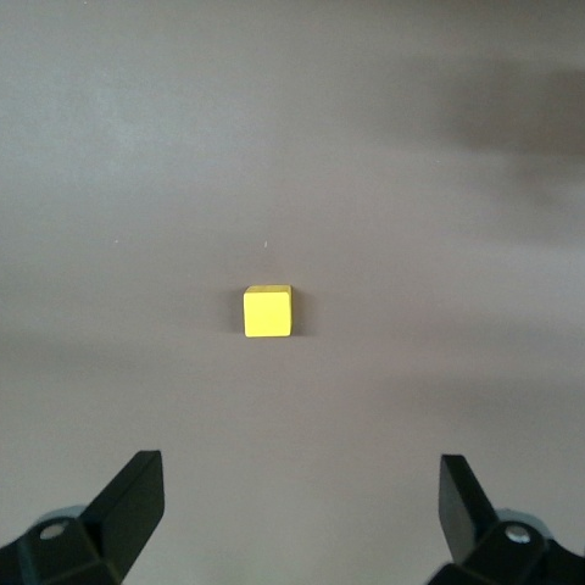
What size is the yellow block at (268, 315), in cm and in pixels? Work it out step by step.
True size: about 5.5 cm
Opposite edges: (268, 285), (268, 335)
Apparent size = 335 - 285 = 50 px
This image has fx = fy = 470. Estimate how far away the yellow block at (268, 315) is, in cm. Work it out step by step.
Depth = focal length * true size / apparent size = 470 * 5.5 / 50 = 51.7 cm
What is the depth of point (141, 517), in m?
0.14
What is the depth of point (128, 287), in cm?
55.9
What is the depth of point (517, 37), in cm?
51.4
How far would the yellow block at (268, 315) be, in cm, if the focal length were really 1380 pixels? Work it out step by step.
Depth = focal length * true size / apparent size = 1380 * 5.5 / 50 = 151.8 cm
